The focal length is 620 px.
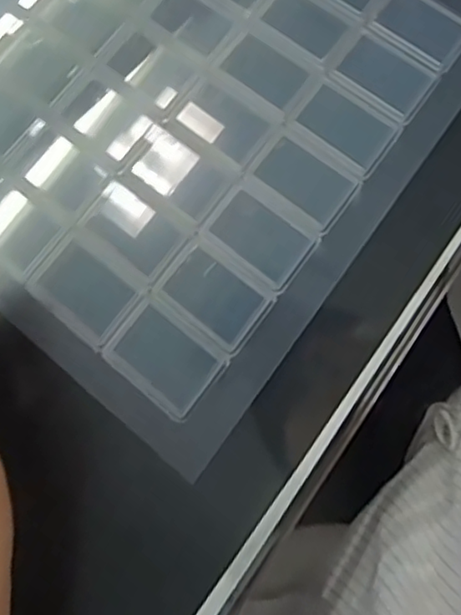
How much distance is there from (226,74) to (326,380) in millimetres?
303

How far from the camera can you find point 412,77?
0.871 ft

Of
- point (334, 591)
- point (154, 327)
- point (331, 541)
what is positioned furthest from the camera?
point (331, 541)

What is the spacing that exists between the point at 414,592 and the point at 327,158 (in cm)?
17.7

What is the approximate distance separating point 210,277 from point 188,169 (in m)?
0.048

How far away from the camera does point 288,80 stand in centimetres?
26.3

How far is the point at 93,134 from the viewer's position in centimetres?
26.3

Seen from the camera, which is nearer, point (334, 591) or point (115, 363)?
point (115, 363)

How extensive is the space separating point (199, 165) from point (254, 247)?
4.3 cm

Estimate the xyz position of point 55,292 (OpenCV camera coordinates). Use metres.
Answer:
(-0.073, -0.008, 0.258)

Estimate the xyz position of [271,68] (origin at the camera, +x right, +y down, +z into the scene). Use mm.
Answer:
(18, -107, 263)

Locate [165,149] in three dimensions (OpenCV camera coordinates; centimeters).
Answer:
(-2.9, -6.9, 26.2)

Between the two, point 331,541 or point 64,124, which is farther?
point 331,541

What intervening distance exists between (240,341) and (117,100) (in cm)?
11.7

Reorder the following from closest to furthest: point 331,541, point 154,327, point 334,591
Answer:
point 154,327 → point 334,591 → point 331,541

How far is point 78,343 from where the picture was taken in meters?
0.259

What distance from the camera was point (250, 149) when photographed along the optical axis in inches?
10.31

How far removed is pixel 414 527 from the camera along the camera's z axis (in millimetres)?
314

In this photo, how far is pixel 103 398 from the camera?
0.256m

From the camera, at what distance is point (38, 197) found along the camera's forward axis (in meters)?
0.260

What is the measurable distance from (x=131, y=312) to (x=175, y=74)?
0.106 metres

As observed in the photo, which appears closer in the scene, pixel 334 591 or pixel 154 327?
pixel 154 327

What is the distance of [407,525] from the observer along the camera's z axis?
31.5cm
